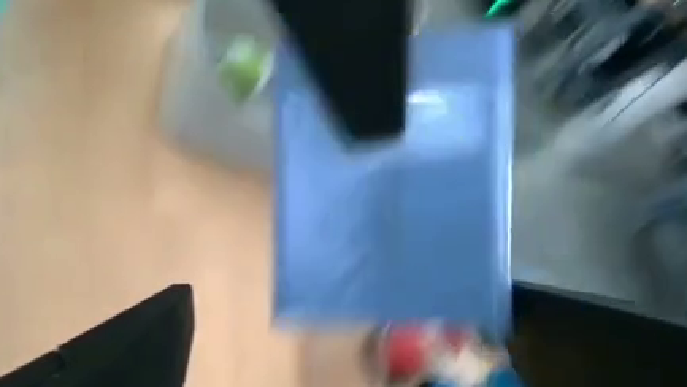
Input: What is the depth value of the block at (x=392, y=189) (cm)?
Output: 10.0 cm, roughly.
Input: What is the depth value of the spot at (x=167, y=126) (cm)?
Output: 36.8 cm, roughly.
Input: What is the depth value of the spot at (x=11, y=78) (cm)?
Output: 30.8 cm, roughly.
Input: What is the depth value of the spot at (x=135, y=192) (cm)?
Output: 32.6 cm, roughly.
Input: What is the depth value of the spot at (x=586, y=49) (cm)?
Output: 314.4 cm, roughly.
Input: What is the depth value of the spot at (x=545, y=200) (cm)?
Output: 271.2 cm, roughly.
